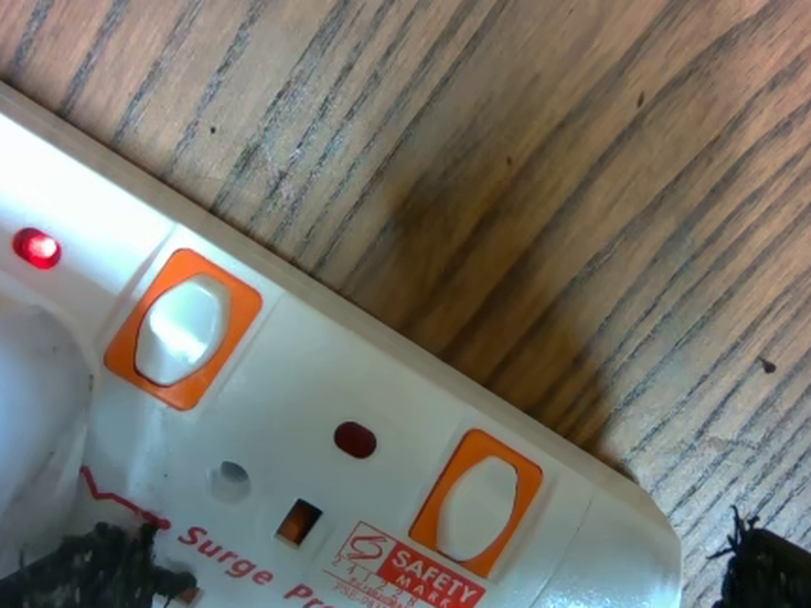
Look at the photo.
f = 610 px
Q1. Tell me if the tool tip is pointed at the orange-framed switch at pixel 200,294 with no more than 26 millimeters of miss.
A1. nope

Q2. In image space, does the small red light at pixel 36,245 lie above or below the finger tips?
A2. above

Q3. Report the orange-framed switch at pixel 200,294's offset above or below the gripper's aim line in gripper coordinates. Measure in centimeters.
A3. up by 3.8 centimeters

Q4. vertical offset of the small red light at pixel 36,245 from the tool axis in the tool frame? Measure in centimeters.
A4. up by 4.6 centimeters

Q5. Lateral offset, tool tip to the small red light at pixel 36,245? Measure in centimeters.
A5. left by 6.0 centimeters

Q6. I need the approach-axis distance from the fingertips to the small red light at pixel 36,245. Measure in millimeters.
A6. 15 millimeters

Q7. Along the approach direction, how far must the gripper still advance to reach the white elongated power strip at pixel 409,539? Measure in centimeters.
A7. 0.7 centimeters

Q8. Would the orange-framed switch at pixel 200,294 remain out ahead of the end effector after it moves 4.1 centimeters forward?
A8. nope

